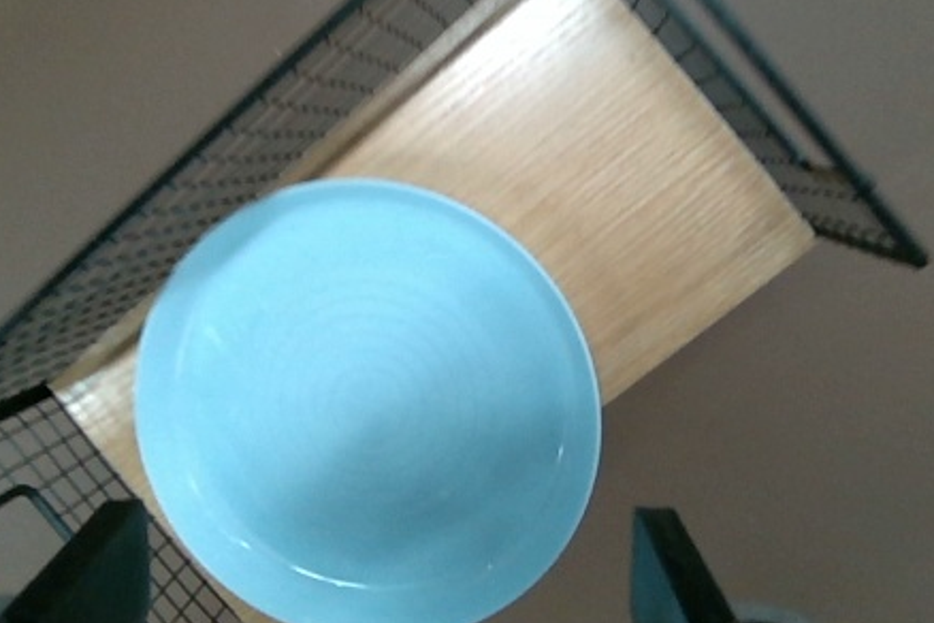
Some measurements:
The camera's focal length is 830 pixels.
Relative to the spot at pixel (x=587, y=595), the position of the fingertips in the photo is higher.
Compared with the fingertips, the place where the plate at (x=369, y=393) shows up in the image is higher.
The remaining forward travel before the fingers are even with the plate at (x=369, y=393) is 16.9 cm.
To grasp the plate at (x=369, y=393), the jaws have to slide left.
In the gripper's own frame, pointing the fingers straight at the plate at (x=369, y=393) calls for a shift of 2.1 cm to the left and 2.7 cm down.
